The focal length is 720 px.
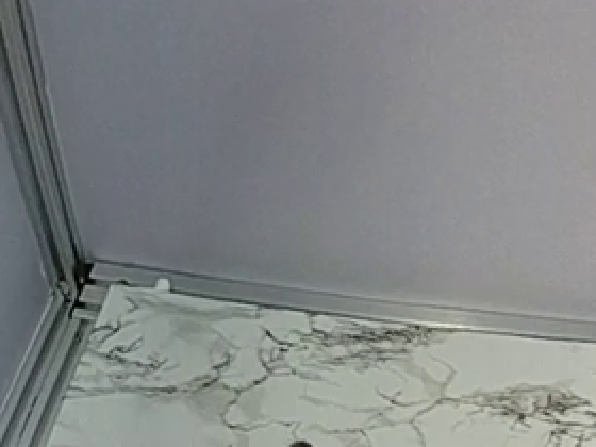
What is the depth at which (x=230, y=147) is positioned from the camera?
1.831 ft

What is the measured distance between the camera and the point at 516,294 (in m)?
0.625

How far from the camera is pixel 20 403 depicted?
1.921ft

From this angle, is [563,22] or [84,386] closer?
[563,22]

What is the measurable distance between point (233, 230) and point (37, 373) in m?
0.220

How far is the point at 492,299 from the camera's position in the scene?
0.633 metres

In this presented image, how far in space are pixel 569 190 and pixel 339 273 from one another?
214 millimetres

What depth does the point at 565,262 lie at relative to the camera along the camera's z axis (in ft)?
1.932

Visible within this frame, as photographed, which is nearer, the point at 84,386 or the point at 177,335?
the point at 84,386

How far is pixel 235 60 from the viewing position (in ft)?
1.644

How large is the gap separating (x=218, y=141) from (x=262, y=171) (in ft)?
0.142

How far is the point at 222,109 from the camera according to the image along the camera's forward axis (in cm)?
53.5

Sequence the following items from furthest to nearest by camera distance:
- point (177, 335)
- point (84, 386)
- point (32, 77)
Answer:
1. point (177, 335)
2. point (84, 386)
3. point (32, 77)

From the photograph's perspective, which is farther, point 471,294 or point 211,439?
point 471,294

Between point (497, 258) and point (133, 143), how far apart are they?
31.9cm

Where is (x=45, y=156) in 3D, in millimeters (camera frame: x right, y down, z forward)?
(-213, -56, 579)

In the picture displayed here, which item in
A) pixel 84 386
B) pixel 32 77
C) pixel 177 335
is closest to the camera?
pixel 32 77

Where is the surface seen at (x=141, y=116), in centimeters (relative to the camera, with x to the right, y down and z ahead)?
(-12.3, -8.4, 55.0)

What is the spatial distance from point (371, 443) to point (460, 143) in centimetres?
23.9

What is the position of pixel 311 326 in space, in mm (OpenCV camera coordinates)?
(12, 90, 624)

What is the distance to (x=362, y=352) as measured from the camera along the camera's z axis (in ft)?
1.986

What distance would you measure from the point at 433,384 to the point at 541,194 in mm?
178

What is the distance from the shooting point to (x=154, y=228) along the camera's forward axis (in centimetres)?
63.7
